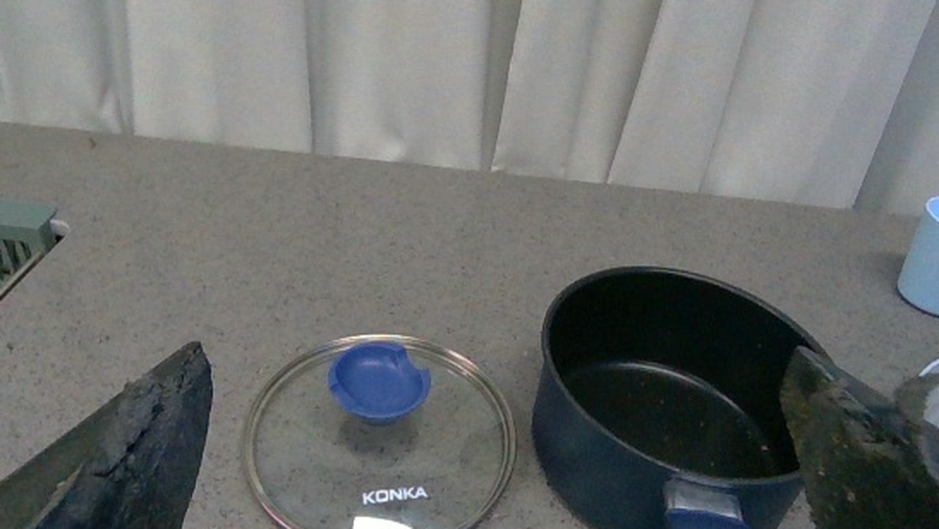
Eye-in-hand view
The pot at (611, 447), left or right of the fingertips, and how much in cm? Just the number. Positive means right.

7.9

Horizontal and vertical move so the jaws point at the lid in cm? Just the number. Use signs: + is right and down.

[-4.1, 25.1]

how far is the pot in front of gripper along the direction its pointing
Use cm. Just the number.

15.8

Would the gripper still be short of the lid after advancing 60 cm in the direction it points?

no

Say whether I should move up or down, in my camera's view, to point at the pot.

down

